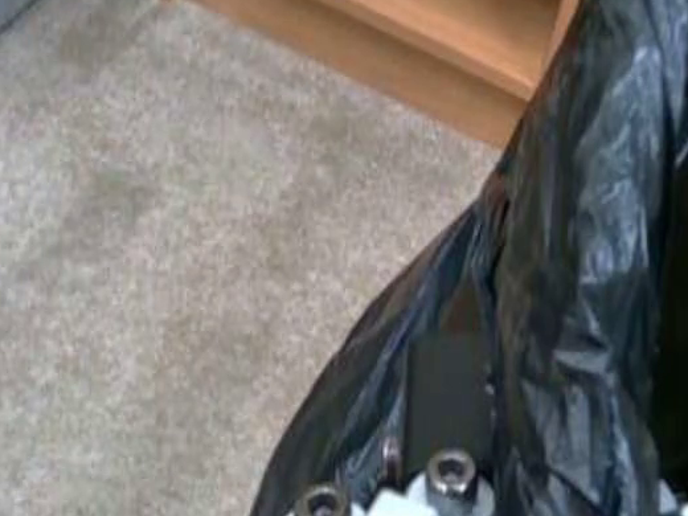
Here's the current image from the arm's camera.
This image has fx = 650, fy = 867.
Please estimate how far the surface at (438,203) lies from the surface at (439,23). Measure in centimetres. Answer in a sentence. Taking depth into account, the surface at (438,203) and the surface at (439,23) are 13.5 centimetres apart.
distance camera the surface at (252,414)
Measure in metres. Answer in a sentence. The z-distance from the camera to the surface at (252,414) is 0.430 metres.
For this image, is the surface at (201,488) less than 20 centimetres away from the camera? No
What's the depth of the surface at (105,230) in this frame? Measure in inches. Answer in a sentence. Looking through the camera, the surface at (105,230) is about 19.8 inches away.
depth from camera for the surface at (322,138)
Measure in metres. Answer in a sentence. The surface at (322,138) appears at a camera distance of 0.599 metres.
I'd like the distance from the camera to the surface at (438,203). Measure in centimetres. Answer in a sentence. From where the picture was taken, the surface at (438,203) is about 57.3 centimetres away.
